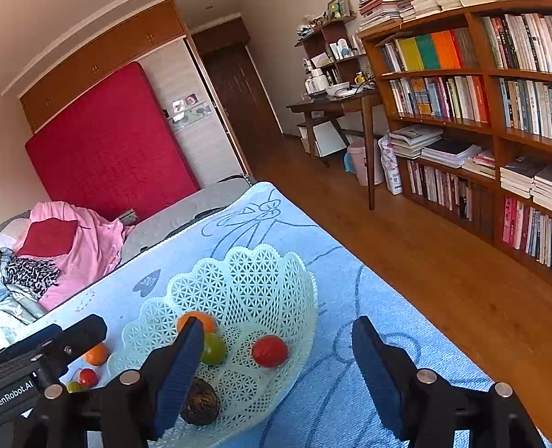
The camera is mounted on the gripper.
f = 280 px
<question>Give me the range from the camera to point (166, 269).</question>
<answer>about 45.8 centimeters</answer>
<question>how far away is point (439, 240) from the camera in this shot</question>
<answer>about 129.4 centimeters</answer>
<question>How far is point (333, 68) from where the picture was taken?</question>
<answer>about 207.4 centimeters</answer>
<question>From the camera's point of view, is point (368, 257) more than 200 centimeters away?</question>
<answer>no</answer>
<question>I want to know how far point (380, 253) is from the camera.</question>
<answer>about 139.4 centimeters</answer>
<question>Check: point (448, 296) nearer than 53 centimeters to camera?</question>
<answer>no</answer>
